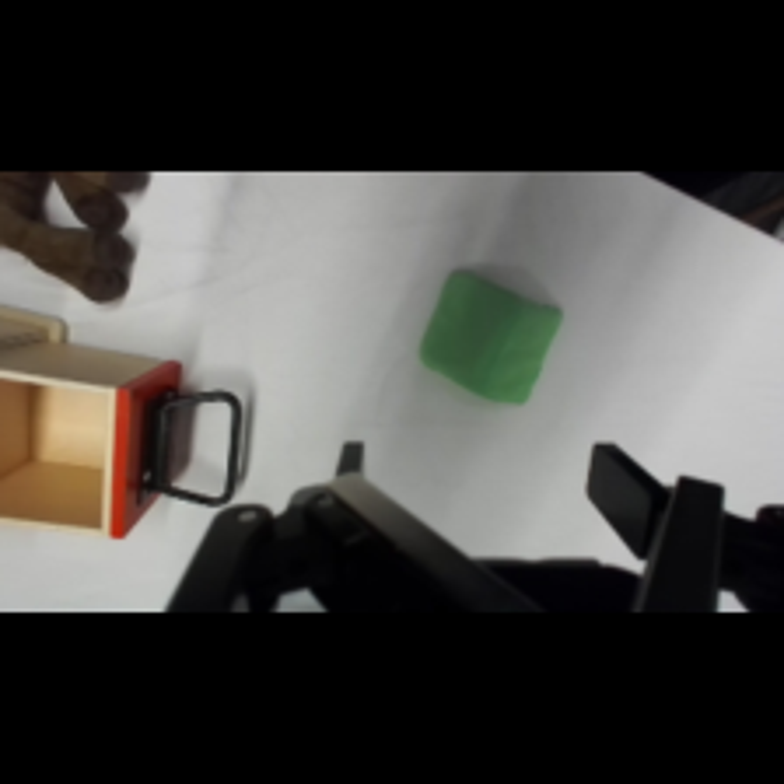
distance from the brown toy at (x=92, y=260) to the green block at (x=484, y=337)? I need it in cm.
29.5 cm
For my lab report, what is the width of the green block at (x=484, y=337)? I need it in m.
0.092 m
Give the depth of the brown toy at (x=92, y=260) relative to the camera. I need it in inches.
12.3 in
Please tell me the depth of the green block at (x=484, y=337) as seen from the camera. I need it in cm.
31.2 cm
